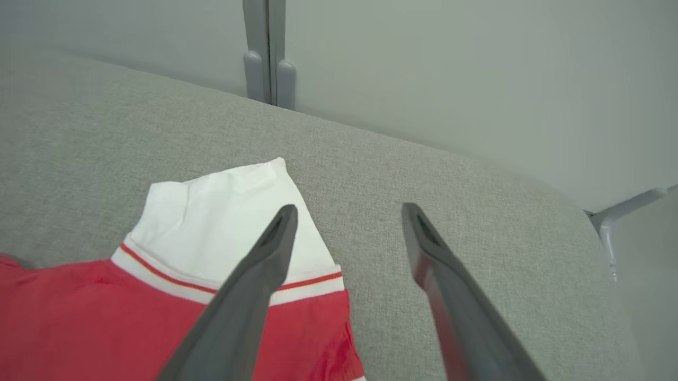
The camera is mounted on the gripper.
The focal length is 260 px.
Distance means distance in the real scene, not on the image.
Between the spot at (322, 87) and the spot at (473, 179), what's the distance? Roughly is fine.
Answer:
38 centimetres
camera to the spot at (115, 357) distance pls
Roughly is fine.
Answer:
15 centimetres
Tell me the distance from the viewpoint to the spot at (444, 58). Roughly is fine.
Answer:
46 centimetres
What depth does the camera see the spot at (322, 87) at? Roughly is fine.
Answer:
56 centimetres
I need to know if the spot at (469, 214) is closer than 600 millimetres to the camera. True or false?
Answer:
True
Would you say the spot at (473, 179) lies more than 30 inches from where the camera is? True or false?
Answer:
False
